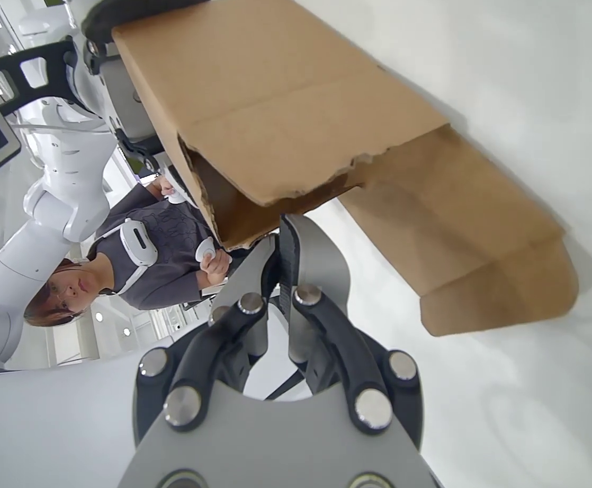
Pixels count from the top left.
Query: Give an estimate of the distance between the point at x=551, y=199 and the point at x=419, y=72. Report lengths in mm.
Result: approx. 56 millimeters
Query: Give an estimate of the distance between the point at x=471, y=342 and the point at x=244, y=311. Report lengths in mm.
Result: approx. 113 millimeters
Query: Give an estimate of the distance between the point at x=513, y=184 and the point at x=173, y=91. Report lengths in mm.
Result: approx. 114 millimeters
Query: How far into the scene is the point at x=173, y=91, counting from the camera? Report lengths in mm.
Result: approx. 82 millimeters
